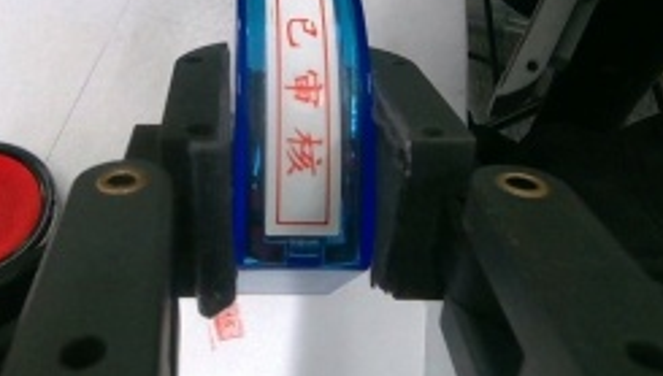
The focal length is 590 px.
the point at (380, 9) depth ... 36.0 cm
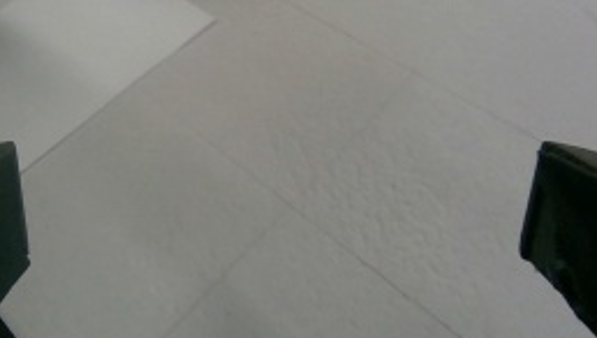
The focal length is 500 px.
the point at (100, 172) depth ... 21.3 cm
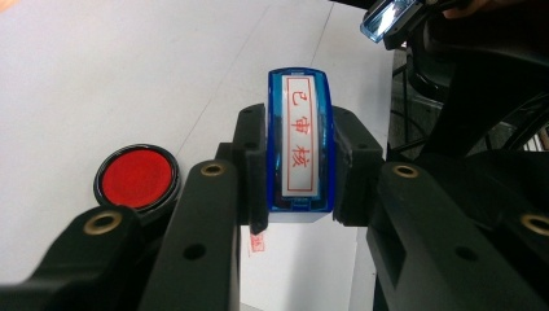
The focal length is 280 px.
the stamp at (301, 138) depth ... 10.0 cm
